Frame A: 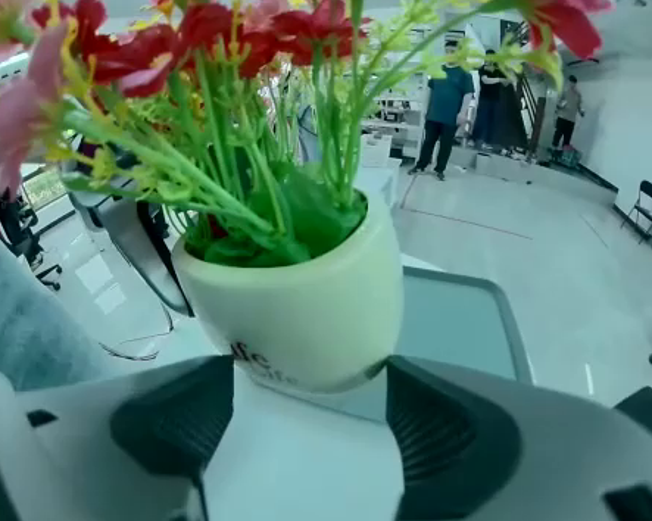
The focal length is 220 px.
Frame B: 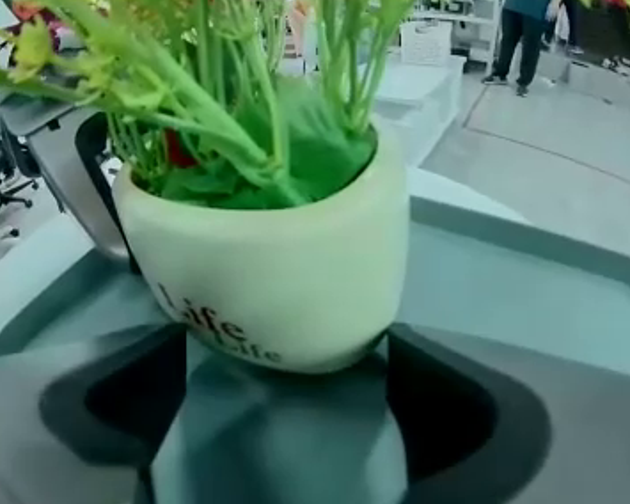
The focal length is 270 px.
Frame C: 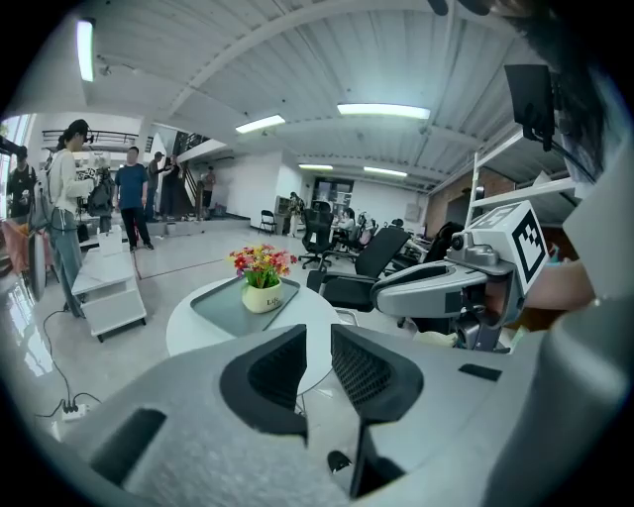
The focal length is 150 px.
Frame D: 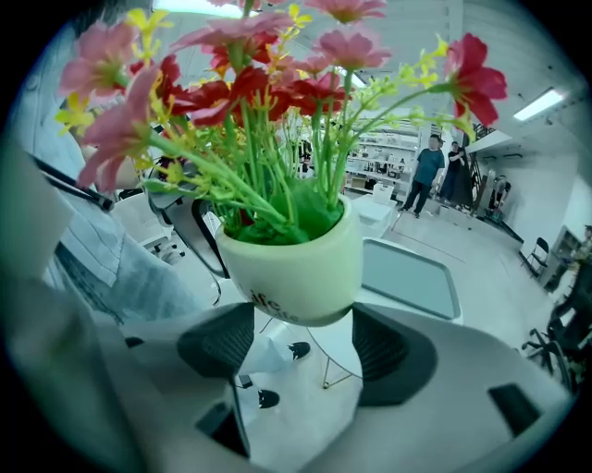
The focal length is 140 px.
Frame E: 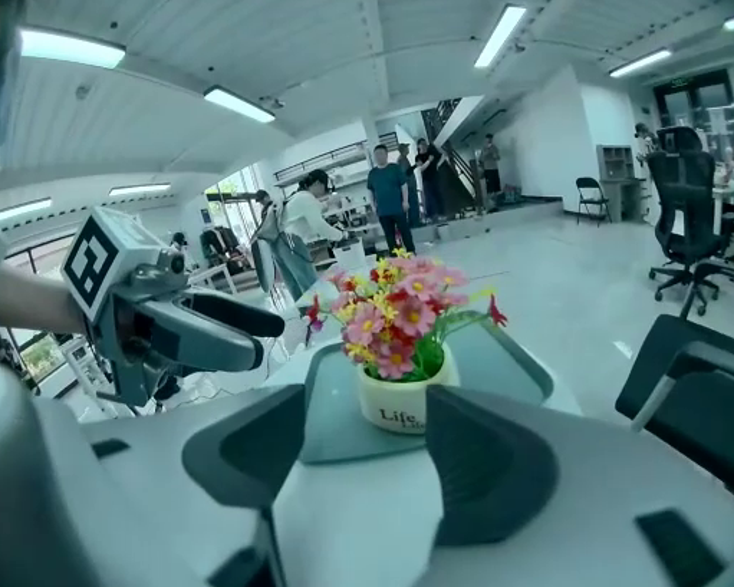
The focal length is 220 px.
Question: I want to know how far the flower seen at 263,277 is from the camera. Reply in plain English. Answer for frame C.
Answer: The depth is 39.3 centimeters.

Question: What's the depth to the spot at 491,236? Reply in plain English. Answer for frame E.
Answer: 331.9 centimeters from the camera.

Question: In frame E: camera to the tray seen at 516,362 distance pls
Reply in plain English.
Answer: It's roughly 28.7 centimeters from the lens.

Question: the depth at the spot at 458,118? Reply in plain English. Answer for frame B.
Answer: Looks like 171.1 centimeters.

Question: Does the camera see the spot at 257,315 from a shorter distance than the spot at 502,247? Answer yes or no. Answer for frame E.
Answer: Yes.

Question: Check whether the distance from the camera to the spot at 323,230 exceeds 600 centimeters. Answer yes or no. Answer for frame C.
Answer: No.

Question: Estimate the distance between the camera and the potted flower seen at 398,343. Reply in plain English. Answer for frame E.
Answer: Close to 20.0 centimeters.

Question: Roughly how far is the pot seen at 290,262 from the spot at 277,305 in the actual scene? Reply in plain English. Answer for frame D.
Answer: Straight line: 3.6 centimeters.

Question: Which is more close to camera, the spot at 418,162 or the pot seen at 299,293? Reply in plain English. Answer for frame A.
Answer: The closer one is the pot seen at 299,293.

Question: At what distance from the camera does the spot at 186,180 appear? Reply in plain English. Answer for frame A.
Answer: Approximately 5.7 centimeters.

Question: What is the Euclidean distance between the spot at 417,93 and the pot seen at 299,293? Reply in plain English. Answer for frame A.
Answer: Roughly 385.2 centimeters.

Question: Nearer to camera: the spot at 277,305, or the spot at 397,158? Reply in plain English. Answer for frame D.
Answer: The spot at 277,305 is nearer the lens.

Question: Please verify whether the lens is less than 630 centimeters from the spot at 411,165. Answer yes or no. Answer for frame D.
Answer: Yes.

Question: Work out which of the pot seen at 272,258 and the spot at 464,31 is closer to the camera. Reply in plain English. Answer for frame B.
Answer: The pot seen at 272,258, it seems.

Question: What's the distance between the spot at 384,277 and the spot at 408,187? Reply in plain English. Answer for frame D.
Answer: Close to 371.3 centimeters.

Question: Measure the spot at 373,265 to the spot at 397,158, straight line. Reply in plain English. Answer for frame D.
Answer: About 380.5 centimeters.

